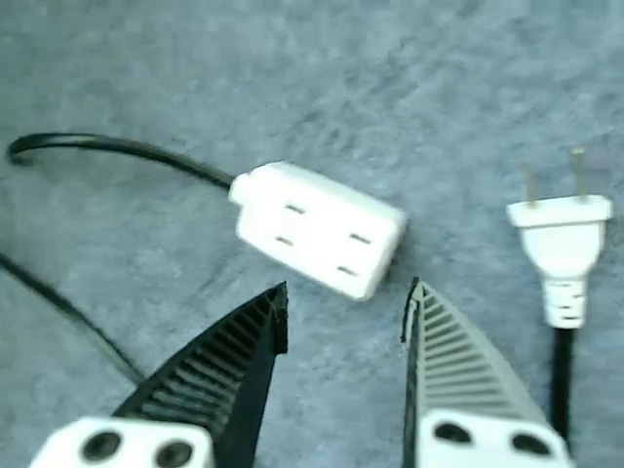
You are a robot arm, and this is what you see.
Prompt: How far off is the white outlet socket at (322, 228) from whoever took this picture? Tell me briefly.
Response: I'd say 138 millimeters.

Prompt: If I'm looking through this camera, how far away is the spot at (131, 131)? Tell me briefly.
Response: It's about 175 millimeters away.

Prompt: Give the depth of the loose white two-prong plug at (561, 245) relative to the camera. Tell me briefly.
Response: I'd estimate 127 millimeters.

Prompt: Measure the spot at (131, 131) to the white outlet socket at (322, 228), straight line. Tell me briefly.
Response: I'd say 92 millimeters.

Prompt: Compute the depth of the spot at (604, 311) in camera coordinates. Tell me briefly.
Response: I'd say 134 millimeters.

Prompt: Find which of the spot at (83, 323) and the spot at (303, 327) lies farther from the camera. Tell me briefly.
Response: The farther one is the spot at (83, 323).

